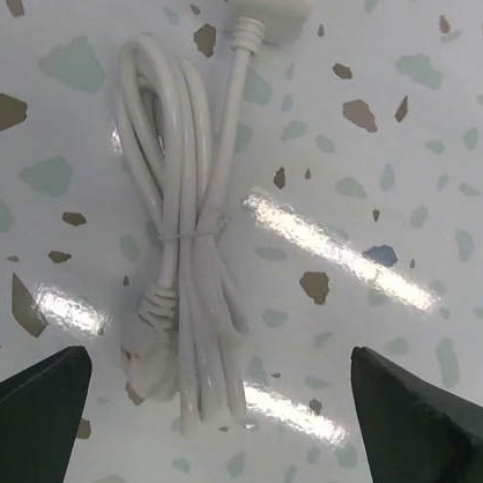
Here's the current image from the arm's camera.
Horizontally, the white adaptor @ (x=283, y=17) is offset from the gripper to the right.
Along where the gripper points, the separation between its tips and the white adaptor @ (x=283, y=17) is 5.4 in.
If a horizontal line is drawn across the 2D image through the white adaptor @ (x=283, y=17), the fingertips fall below it.
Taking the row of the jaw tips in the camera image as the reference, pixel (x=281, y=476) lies below it.
